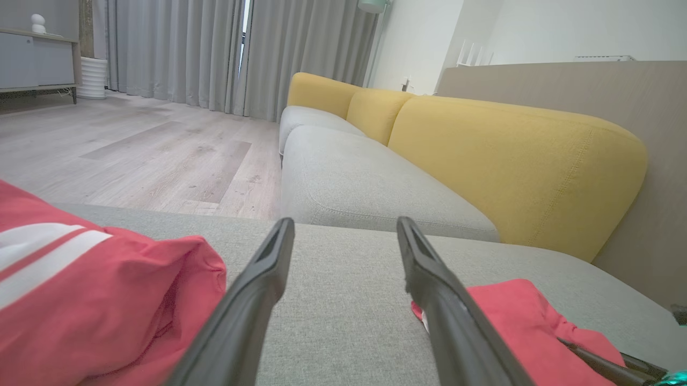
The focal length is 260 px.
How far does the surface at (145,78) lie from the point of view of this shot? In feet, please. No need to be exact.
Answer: 9 ft
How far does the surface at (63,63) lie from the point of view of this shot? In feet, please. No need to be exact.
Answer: 6 ft
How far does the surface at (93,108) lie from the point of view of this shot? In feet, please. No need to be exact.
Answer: 7 ft
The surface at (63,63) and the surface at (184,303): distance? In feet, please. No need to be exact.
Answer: 9 ft
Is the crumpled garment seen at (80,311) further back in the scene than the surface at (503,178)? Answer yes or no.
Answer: no
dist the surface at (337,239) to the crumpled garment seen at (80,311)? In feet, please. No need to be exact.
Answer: 1 ft
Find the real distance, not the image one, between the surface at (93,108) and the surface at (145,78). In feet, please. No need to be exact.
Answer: 4 ft
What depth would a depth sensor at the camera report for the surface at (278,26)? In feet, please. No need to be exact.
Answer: 10 ft
